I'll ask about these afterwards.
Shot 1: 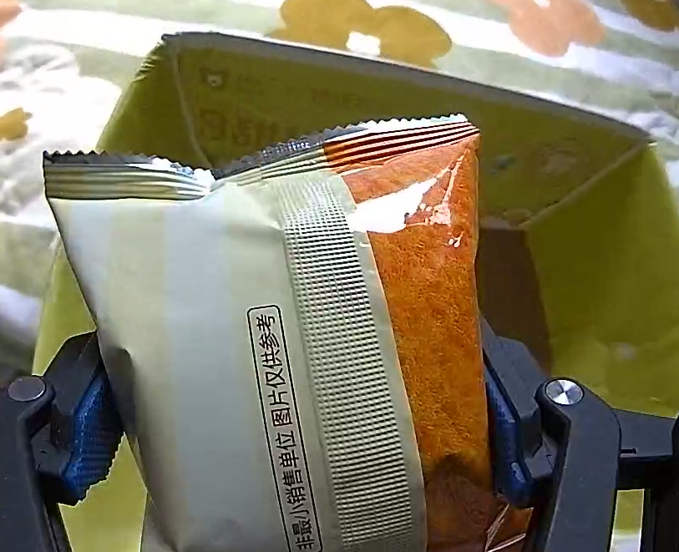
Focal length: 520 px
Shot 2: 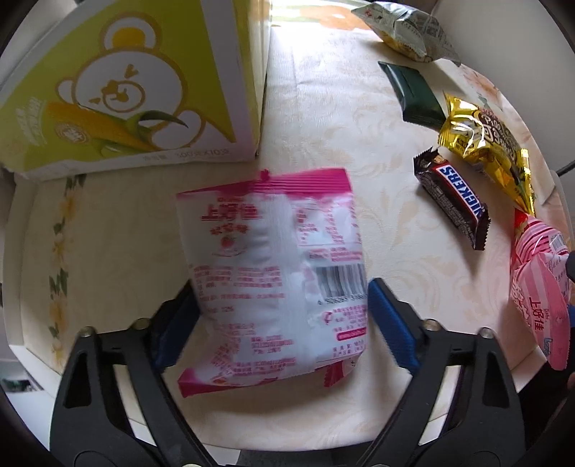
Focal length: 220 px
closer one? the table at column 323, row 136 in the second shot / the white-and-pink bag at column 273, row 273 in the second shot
The white-and-pink bag.
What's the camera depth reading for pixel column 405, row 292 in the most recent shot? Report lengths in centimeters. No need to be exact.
About 11 cm.
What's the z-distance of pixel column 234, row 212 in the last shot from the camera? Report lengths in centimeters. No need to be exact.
Maybe 10 cm.
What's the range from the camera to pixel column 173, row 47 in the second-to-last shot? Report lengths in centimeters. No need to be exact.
I'd say 23 cm.
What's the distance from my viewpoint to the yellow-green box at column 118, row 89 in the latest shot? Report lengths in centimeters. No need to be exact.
I'd say 6 cm.
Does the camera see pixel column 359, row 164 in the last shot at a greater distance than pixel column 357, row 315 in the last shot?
Yes
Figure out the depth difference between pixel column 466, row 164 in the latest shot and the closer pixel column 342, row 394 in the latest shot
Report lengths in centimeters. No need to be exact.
Pixel column 466, row 164 in the latest shot is 5 cm farther back.
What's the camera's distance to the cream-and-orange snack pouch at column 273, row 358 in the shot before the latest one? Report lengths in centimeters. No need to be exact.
8 cm or so.
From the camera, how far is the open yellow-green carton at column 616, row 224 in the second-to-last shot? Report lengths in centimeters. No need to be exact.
That's 29 cm.
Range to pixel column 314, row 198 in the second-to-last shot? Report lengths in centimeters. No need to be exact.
About 9 cm from the camera.
